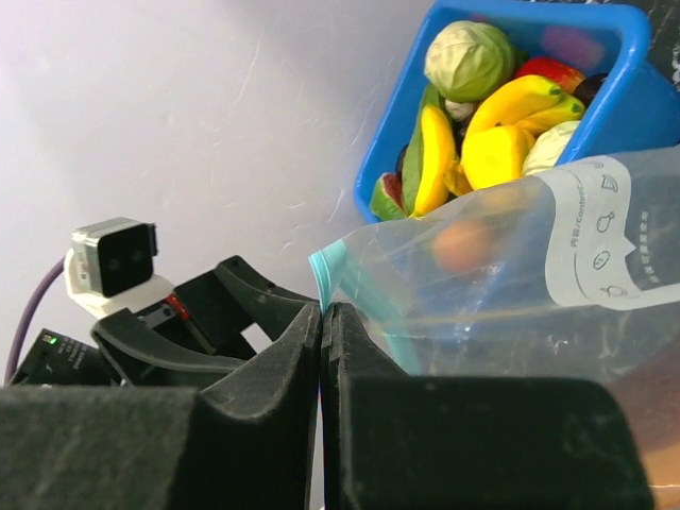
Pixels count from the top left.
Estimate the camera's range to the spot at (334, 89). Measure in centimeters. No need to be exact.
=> roughly 73 cm
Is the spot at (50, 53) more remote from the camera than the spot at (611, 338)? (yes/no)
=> yes
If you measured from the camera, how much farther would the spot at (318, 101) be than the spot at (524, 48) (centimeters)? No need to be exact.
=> roughly 19 cm
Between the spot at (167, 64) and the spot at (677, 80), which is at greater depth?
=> the spot at (167, 64)
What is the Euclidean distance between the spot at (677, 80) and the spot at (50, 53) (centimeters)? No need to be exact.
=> roughly 71 cm
